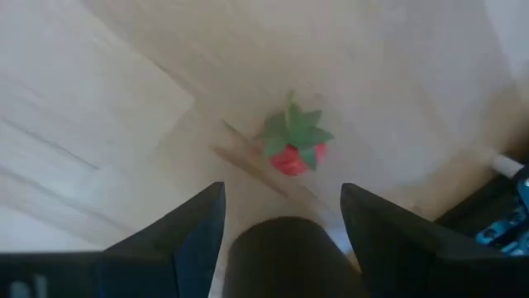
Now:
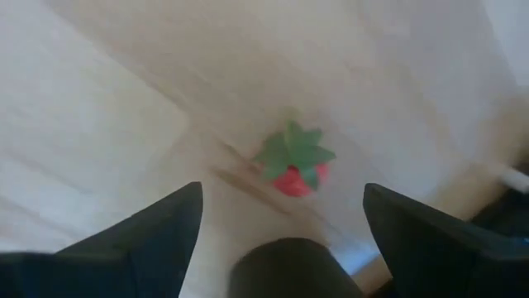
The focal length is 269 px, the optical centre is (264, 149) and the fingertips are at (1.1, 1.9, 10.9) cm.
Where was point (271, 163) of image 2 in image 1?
[271, 143]
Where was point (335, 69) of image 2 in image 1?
[335, 53]
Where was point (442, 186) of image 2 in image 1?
[433, 171]
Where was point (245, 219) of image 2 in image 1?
[244, 198]
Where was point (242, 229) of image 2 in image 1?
[240, 207]
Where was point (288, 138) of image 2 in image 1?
[289, 119]
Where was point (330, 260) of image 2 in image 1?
[324, 240]
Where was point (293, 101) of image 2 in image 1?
[293, 83]
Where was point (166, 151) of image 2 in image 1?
[170, 130]
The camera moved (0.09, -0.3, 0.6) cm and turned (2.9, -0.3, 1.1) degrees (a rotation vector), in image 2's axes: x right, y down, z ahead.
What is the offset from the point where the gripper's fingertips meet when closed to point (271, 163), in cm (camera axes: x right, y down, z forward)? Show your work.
In image 1: (271, 143)
Lens distortion: small
With the camera's turn undone = (271, 143) rotated by (-2.9, 0.3, -1.1) degrees = (272, 156)
Disparity in y = 156 - 163 = -7 px, too small to triangulate
Estimated depth ≈ 14.1 cm
Right of the camera = (x - centre x) · depth / focal length = (271 - 264) · 14.1 / 269 = 0.4 cm
Down from the camera = (y - centre y) · depth / focal length = (163 - 149) · 14.1 / 269 = 0.7 cm
From the fingertips = (right, down, depth) - fingertips = (0.4, 0.7, 14.1) - (1.1, 1.9, 10.9) = (-0.7, -1.2, 3.2) cm
Would the fingertips close on that exact spot? no
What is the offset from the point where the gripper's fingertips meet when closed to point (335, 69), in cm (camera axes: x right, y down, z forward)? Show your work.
In image 1: (335, 53)
Lens distortion: small
With the camera's turn undone = (335, 53) rotated by (-2.9, 0.3, -1.1) degrees = (334, 67)
Disparity in y = 67 - 69 = -2 px, too small to triangulate
Estimated depth ≈ 12.7 cm
Right of the camera = (x - centre x) · depth / focal length = (335 - 264) · 12.7 / 269 = 3.4 cm
Down from the camera = (y - centre y) · depth / focal length = (69 - 149) · 12.7 / 269 = -3.8 cm
From the fingertips = (right, down, depth) - fingertips = (3.4, -3.8, 12.7) - (1.1, 1.9, 10.9) = (2.3, -5.7, 1.8) cm
Would the fingertips close on that exact spot? no
